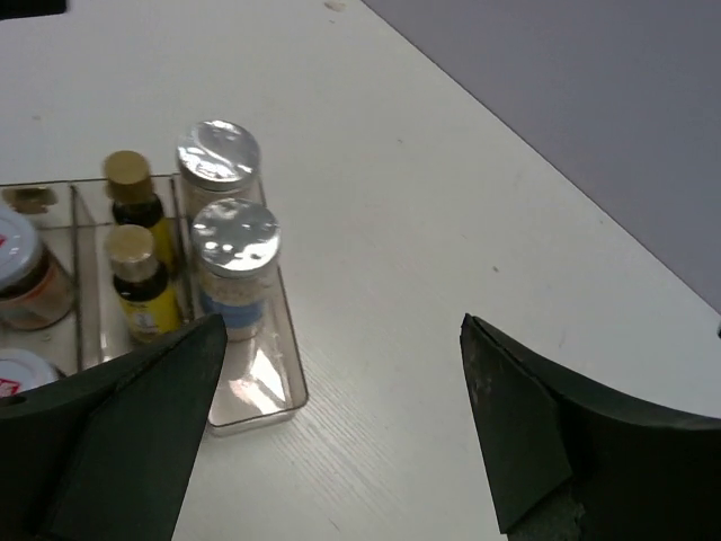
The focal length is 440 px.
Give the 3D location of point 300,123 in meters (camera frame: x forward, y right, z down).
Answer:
(0.548, -0.076, -0.191)

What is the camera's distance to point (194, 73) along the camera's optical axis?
0.539 m

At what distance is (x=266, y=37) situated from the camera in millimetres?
598

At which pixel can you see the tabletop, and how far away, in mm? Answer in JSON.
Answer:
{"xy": [406, 259], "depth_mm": 503}

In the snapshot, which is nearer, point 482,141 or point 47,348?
point 47,348

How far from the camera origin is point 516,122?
63.8cm

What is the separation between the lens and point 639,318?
0.558m

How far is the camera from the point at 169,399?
10.6 cm

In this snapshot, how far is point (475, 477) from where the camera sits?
417mm

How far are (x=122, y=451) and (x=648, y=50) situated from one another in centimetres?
61.2

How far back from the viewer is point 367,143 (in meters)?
0.563

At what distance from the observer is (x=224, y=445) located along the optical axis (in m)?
0.373

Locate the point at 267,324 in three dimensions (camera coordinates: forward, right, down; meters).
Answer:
(0.429, -0.091, 0.046)

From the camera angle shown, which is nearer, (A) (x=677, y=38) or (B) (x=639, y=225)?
(A) (x=677, y=38)

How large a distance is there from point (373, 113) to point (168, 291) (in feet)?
1.264

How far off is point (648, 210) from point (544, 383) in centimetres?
61.8

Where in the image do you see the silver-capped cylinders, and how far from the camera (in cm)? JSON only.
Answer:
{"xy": [234, 239], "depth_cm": 28.8}

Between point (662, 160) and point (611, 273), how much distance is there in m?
0.150

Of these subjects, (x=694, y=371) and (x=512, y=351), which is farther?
(x=694, y=371)

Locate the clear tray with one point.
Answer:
(276,389)
